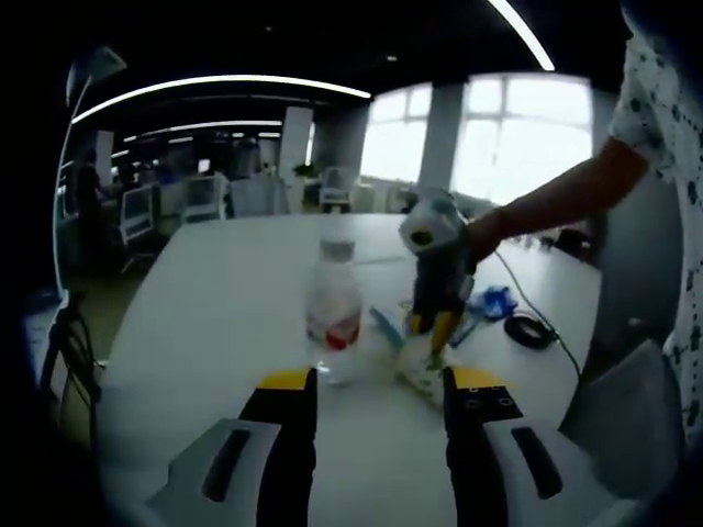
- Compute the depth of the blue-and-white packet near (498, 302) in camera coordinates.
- Close to 48.8 cm.
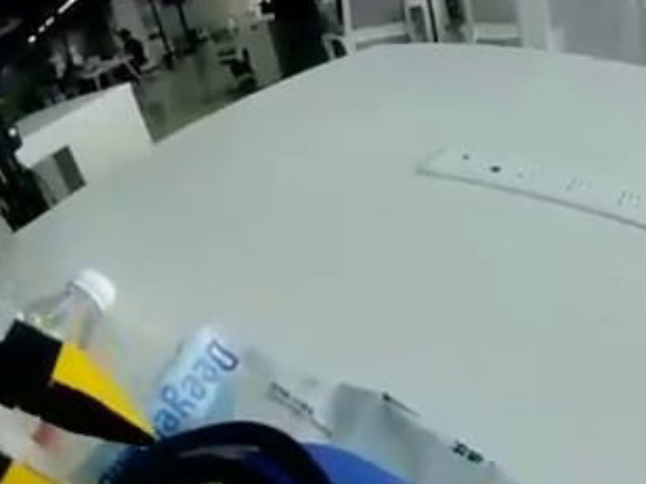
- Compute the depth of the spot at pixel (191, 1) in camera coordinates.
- Close to 467.6 cm.
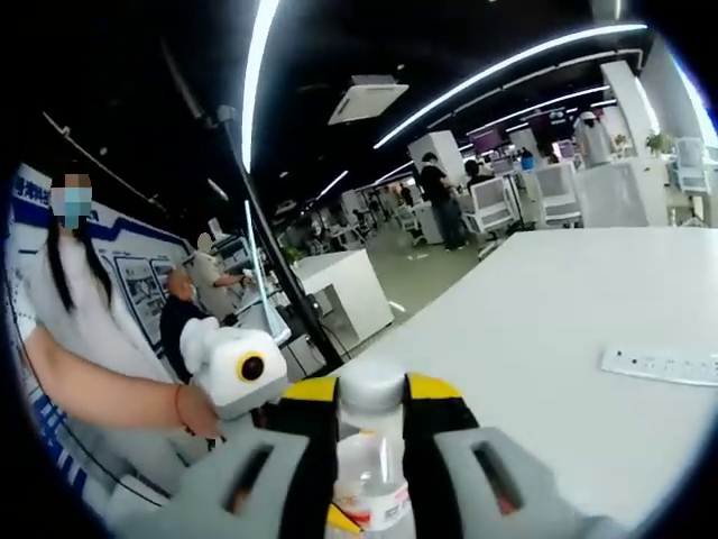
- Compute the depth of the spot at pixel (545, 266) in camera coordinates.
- Close to 49.6 cm.
